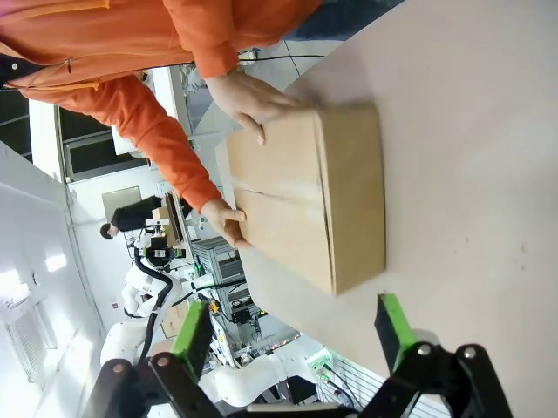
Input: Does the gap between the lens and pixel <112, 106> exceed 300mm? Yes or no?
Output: yes
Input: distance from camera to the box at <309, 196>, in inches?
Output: 16.7in
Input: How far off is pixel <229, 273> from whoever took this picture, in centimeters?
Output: 249.0cm
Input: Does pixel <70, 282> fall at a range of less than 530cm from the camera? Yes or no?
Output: yes
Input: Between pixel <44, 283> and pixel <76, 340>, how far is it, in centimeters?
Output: 98.3cm
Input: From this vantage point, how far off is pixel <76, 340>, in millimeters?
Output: 3319mm
